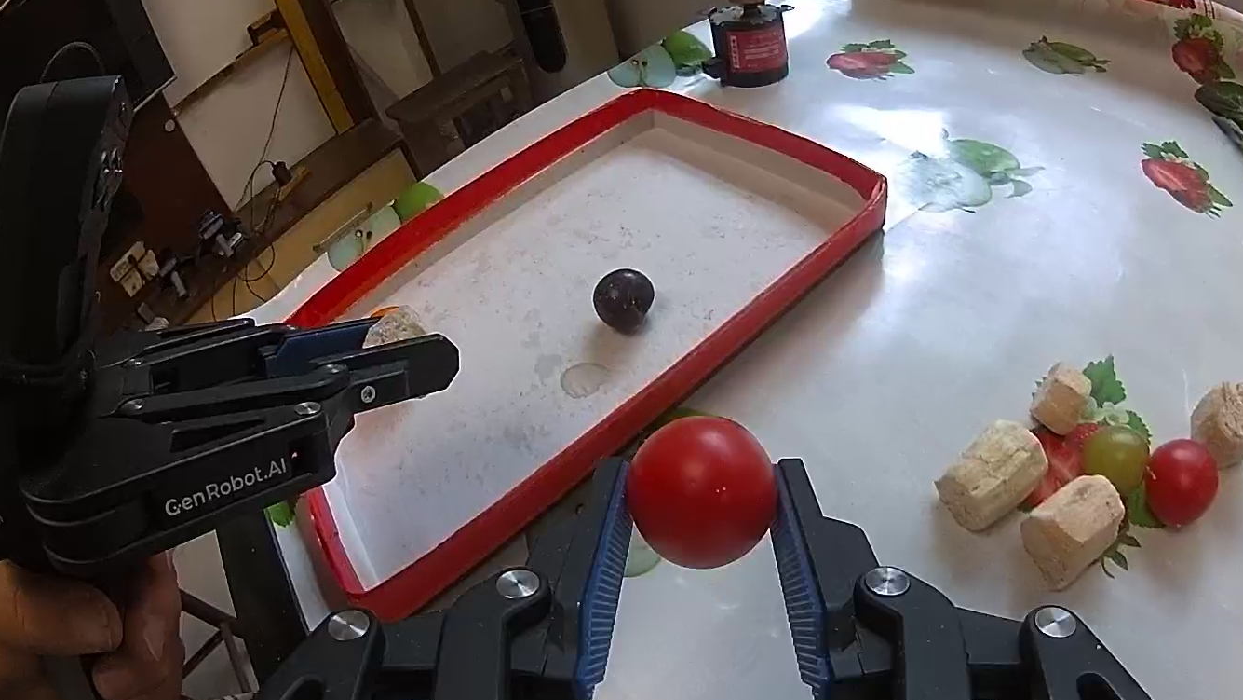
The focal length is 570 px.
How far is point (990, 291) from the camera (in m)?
0.245
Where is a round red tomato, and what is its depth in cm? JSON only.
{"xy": [699, 490], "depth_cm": 10.1}
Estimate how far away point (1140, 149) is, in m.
0.301
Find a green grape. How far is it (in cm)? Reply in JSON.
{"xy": [1113, 452], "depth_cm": 16.2}
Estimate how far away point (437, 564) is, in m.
0.172
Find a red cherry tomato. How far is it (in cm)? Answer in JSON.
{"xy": [1181, 469], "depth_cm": 14.5}
